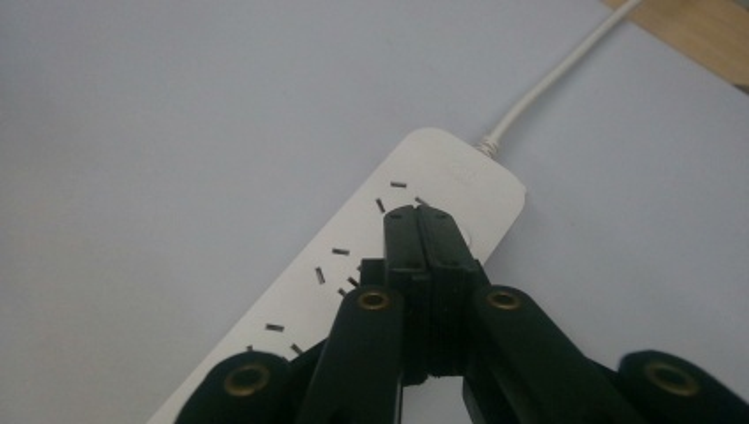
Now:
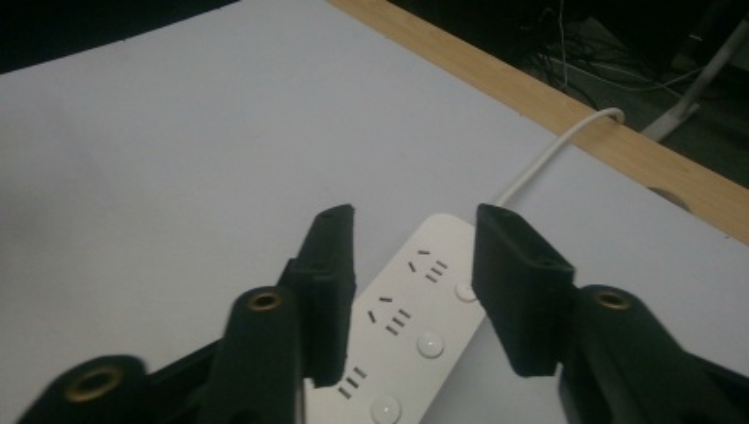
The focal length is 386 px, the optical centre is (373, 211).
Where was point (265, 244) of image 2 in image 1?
[202, 168]
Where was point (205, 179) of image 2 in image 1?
[129, 80]
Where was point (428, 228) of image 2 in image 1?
[408, 150]
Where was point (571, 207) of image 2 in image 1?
[616, 115]
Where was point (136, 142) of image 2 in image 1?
[41, 29]
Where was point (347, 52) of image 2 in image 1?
out of view
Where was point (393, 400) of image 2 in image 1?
hidden
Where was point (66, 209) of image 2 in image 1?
out of view
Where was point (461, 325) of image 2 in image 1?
hidden
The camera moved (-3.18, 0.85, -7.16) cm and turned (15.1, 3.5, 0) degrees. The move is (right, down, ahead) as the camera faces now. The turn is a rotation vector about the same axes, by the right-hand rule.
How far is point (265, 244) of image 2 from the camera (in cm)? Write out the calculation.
Match in image 1: (202, 168)
Lens distortion: small
Corrected for the turn = (202, 168) rotated by (-15.1, -3.5, 0) degrees = (172, 271)
Shift in x = 172 − 265 = -93 px
Pixels from centre = 172 − 373 = -201 px
Depth = (focal length × move right − pixels from centre × move ahead) ÷ shift = (386 × (-3.18) − (-201) × (-7.16)) ÷ (-93) = (-1227.48 − 1439.16) ÷ (-93) = -2666.64 ÷ (-93) = 28.7 cm
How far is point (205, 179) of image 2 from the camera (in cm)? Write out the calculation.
Match in image 1: (129, 80)
Lens distortion: small
Corrected for the turn = (129, 80) rotated by (-15.1, -3.5, 0) degrees = (109, 183)
Shift in x = 109 − 205 = -96 px
Pixels from centre = 109 − 373 = -264 px
Depth = (focal length × move right − pixels from centre × move ahead) ÷ shift = (386 × (-3.18) − (-264) × (-7.16)) ÷ (-96) = (-1227.48 − 1890.24) ÷ (-96) = -3117.72 ÷ (-96) = 32.5 cm
